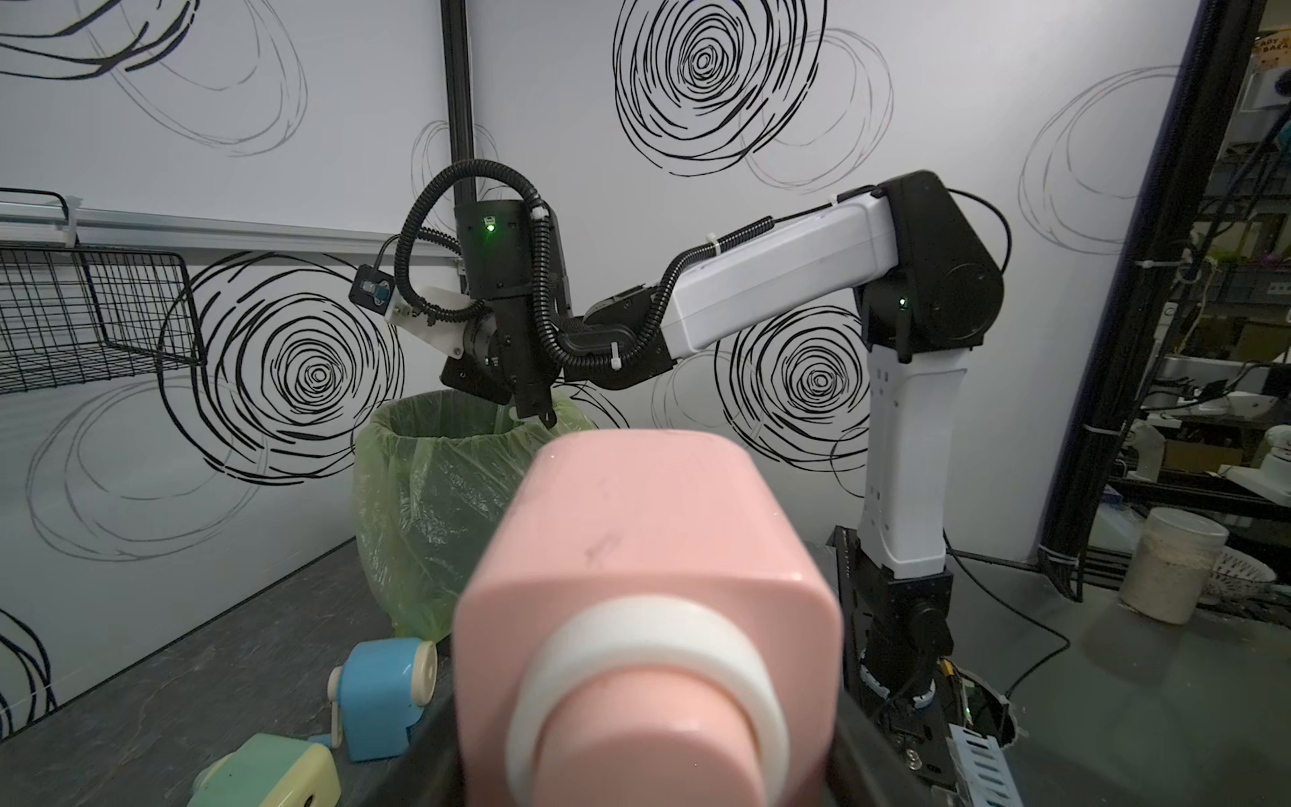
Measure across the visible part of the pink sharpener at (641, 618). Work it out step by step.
Real size ≈ 5.5 cm
Edges: (454, 618), (841, 618)
Apparent size = 841 − 454 = 387 px
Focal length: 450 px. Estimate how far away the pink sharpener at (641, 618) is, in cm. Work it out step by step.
Distance from the camera = focal length × real size / apparent size = 450 × 5.5 / 387 = 6.4 cm
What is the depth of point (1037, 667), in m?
0.502
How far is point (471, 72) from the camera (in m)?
0.817
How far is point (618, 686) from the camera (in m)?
0.058
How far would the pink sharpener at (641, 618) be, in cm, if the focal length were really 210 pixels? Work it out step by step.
Distance from the camera = focal length × real size / apparent size = 210 × 5.5 / 387 = 3.0 cm
